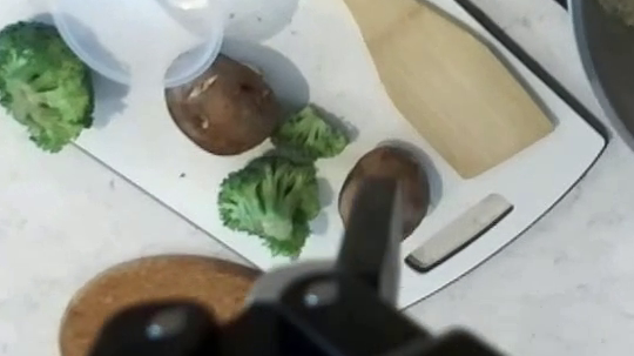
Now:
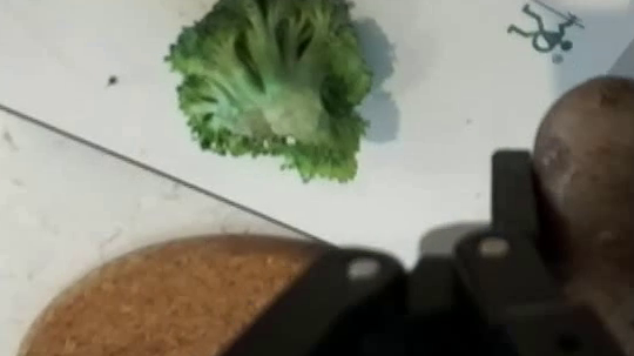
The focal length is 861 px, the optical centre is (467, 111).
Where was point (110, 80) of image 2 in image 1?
[182, 175]
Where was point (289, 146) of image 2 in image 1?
[269, 236]
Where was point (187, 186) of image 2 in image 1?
[202, 231]
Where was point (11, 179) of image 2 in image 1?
[106, 206]
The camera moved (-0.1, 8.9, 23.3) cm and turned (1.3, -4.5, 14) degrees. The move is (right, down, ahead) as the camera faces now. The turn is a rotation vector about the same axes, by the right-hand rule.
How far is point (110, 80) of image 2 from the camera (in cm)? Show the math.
Match in image 1: (182, 175)
Lens distortion: small
With the camera's turn undone = (182, 175) rotated by (-1.3, 4.5, -14) degrees = (280, 251)
Parallax in y = 251 − 80 = 171 px
Pixels from centre = 251 − 111 = 140 px
Depth = (focal length × move down − pixels from centre × move ahead) / parallax = (861 × 8.9 − 140 × 23.3) / 171 = (7662.9 − 3262) / 171 = 4400.9 / 171 = 25.7 cm
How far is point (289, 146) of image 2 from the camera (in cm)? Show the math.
Match in image 1: (269, 236)
Lens distortion: small
With the camera's turn undone = (269, 236) rotated by (-1.3, 4.5, -14) degrees = (376, 290)
Parallax in y = 290 − 146 = 144 px
Pixels from centre = 290 − 111 = 179 px
Depth = (focal length × move down − pixels from centre × move ahead) / parallax = (861 × 8.9 − 179 × 23.3) / 144 = (7662.9 − 4170.7) / 144 = 3492.2 / 144 = 24.3 cm
